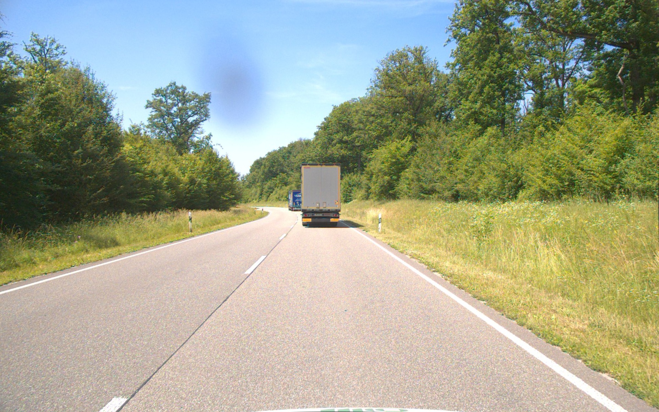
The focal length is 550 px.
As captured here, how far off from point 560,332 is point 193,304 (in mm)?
5155

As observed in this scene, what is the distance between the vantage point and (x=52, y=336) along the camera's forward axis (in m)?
6.34

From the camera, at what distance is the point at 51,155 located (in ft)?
83.9

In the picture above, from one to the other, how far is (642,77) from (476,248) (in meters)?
18.5

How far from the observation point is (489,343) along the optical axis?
19.8 feet

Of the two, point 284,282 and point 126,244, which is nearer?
point 284,282

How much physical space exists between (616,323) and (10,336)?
738 cm

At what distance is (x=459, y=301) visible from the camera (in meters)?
8.81

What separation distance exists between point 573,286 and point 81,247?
1516cm

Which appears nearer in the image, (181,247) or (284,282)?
(284,282)

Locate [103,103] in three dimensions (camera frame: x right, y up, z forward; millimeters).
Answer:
(-13009, 5297, 31166)

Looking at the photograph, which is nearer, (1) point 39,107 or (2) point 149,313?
(2) point 149,313

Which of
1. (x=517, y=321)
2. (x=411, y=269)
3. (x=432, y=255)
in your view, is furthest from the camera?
(x=432, y=255)

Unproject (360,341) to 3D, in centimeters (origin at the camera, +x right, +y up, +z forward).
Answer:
(29, -148, 620)

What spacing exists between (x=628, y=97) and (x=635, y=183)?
17313mm

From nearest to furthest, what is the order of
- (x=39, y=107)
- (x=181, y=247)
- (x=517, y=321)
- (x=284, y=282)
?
(x=517, y=321), (x=284, y=282), (x=181, y=247), (x=39, y=107)

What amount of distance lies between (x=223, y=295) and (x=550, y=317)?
16.5 feet

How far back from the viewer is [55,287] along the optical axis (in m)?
10.1

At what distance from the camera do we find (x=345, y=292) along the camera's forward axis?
383 inches

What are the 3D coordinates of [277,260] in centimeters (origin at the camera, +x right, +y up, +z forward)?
(-155, -148, 1507)

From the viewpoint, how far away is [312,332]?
6740 millimetres

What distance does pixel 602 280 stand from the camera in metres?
9.91

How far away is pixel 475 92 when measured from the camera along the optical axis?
59.7m
